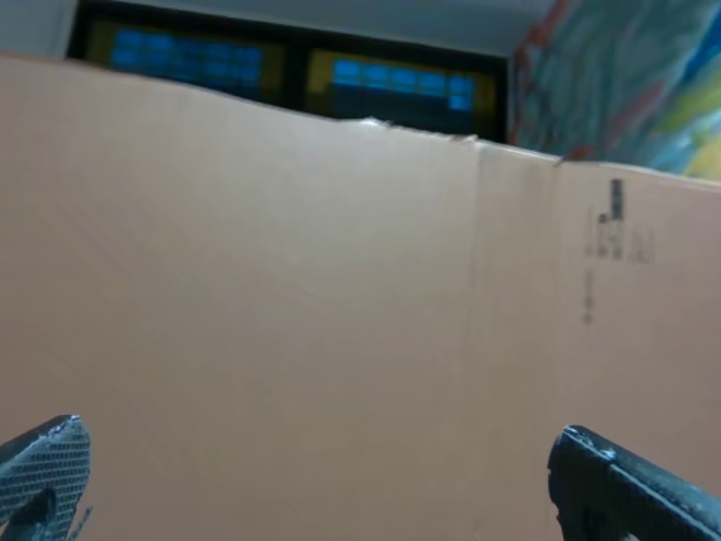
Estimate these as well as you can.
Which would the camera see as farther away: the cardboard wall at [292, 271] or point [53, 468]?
the cardboard wall at [292, 271]
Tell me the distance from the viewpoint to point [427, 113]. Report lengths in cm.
roughly 220 centimetres
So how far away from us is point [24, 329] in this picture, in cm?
roughly 58 centimetres
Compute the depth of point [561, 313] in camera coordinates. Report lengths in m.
roughly 0.71 metres
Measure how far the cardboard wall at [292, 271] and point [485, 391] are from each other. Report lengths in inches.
roughly 12 inches
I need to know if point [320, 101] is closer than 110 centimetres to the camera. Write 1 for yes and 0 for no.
0
